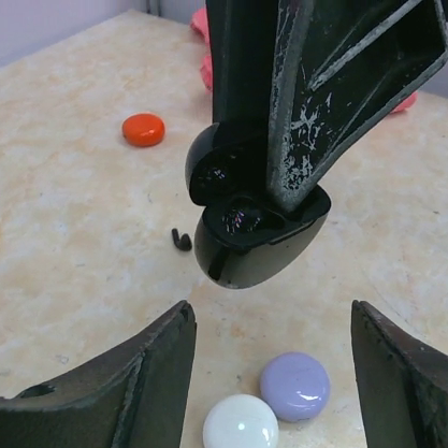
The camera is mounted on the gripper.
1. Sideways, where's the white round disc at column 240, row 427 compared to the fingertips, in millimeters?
21 mm to the left or so.
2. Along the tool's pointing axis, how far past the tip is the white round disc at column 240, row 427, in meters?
Roughly 0.008 m.
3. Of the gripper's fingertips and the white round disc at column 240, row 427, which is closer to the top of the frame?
The gripper's fingertips are nearer the top of the frame than the white round disc at column 240, row 427.
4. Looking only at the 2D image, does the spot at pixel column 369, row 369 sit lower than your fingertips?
Yes.
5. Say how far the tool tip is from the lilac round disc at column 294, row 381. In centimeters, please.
Around 15.8 cm, I'd say.
